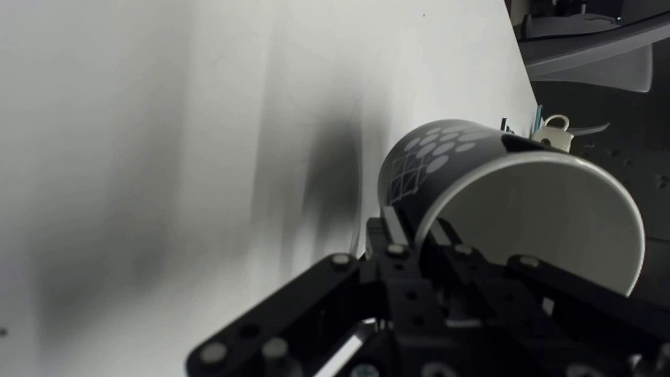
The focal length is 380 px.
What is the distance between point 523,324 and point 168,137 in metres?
0.110

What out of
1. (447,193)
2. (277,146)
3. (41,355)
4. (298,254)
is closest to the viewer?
(41,355)

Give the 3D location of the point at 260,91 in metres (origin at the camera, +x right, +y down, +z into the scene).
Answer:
(-0.029, -0.038, 0.150)

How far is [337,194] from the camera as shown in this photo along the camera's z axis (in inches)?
8.21

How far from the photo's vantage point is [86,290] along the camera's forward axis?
0.342 ft

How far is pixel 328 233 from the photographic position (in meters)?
0.205

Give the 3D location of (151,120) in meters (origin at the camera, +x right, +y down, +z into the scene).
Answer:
(-0.055, -0.021, 0.114)

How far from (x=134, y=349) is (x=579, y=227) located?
18.8 cm

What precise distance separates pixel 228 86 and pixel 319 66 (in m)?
0.057

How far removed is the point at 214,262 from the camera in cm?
14.1

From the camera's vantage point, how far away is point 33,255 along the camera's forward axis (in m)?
0.093

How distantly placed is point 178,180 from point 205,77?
0.116ft

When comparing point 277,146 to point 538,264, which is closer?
point 538,264

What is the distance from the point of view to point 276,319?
3.71 inches

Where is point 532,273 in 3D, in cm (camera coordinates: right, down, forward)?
(6.0, 2.5, 11.6)

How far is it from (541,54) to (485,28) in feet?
3.046

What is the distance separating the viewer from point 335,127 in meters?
0.199

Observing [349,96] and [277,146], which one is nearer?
[277,146]

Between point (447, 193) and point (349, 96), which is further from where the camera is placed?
point (349, 96)

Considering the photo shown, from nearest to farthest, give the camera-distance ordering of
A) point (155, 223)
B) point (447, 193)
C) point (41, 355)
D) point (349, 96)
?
point (41, 355) → point (155, 223) → point (447, 193) → point (349, 96)

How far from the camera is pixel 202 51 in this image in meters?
0.126

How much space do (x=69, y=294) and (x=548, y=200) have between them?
7.97 inches

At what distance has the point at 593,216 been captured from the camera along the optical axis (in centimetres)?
17.0
